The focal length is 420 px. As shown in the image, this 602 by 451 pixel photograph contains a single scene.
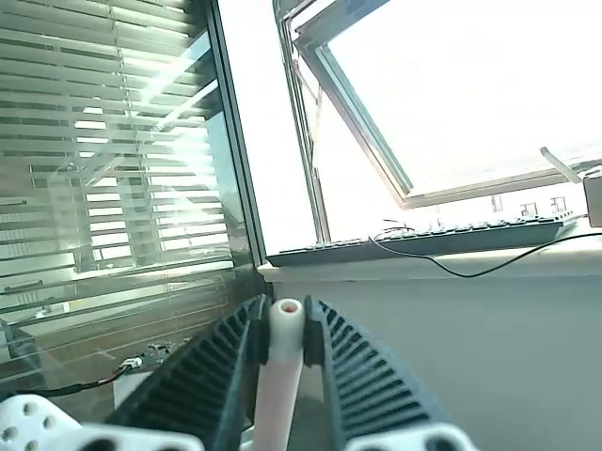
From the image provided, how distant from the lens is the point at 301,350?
0.410ft

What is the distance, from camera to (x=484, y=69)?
81.3 centimetres

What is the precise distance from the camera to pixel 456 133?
91.2 cm

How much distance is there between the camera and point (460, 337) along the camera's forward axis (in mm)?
530

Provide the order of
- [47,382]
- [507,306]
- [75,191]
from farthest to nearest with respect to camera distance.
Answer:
[75,191]
[47,382]
[507,306]

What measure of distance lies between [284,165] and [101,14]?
1.352ft

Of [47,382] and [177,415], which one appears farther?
[47,382]

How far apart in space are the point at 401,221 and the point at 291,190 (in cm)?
34.3

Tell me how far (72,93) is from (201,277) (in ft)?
1.201

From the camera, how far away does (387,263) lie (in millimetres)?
553

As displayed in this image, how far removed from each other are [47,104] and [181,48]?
269mm

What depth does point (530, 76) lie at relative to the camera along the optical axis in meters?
0.770

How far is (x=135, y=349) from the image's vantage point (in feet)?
2.241

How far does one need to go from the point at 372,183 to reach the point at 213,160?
41.0 centimetres

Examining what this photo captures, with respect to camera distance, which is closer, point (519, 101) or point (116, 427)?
point (116, 427)

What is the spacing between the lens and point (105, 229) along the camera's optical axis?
0.680 meters

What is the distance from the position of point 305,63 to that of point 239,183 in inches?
13.85

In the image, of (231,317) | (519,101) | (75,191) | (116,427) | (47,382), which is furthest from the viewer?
(519,101)

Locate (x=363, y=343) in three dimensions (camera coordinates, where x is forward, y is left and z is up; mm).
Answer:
(106, -13, -29)

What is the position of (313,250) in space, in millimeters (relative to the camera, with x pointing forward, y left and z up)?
(639, -3, -37)

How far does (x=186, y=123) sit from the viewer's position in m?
0.793

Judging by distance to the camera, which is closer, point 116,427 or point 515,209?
point 116,427

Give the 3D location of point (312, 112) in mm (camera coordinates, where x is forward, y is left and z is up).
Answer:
(948, -2, 255)
